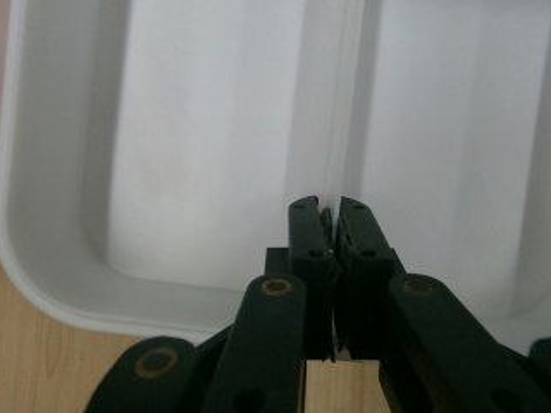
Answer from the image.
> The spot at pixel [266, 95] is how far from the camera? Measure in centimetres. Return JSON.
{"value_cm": 16.9}
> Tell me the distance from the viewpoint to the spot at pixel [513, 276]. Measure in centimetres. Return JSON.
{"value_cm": 16.7}
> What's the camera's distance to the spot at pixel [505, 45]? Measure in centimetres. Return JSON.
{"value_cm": 16.4}
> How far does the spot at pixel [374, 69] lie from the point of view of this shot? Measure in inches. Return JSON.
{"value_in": 6.5}
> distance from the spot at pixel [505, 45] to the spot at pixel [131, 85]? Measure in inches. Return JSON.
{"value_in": 6.7}
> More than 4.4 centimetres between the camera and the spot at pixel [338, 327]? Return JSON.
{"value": true}
